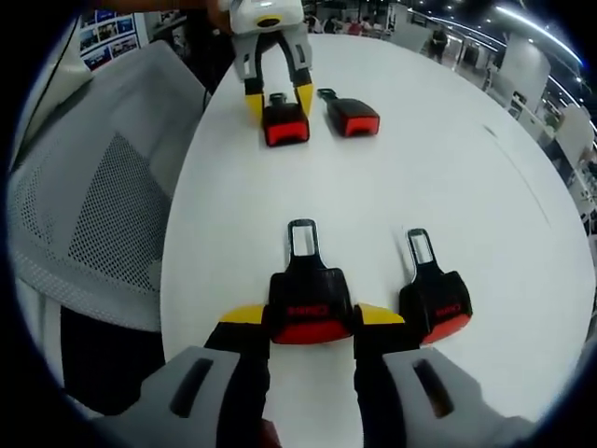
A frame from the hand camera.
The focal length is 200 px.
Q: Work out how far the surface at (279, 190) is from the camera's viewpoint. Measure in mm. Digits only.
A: 189
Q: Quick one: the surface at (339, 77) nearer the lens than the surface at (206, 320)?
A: No
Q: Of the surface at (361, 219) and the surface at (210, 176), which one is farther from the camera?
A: surface at (210, 176)
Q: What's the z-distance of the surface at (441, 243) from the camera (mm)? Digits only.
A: 156
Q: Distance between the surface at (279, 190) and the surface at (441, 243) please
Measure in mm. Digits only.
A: 166
